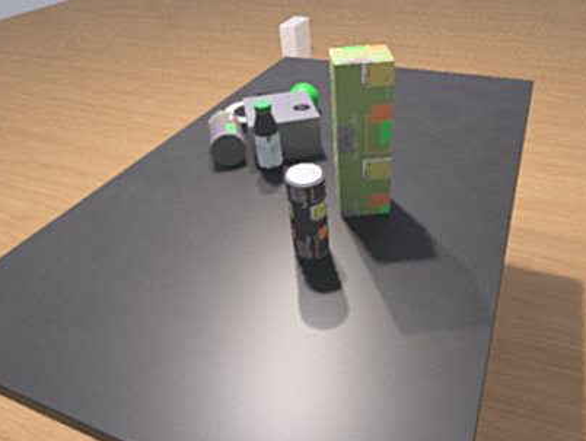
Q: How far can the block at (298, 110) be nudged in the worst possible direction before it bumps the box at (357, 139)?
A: 5.8 inches
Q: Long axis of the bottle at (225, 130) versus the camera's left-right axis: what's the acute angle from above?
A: 79°
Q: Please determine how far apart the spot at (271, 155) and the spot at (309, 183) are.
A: 10.6 inches
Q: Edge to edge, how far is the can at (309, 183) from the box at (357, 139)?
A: 2.4 inches
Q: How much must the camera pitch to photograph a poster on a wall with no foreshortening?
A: 37°
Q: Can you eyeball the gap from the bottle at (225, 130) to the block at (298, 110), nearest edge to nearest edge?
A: 0.4 inches
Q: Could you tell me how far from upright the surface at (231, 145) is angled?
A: 0°
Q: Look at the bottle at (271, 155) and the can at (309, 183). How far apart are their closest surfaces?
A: 8.0 inches
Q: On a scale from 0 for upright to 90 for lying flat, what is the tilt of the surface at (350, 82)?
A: 0°
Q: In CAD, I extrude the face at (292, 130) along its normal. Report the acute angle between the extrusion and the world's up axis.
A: 90°
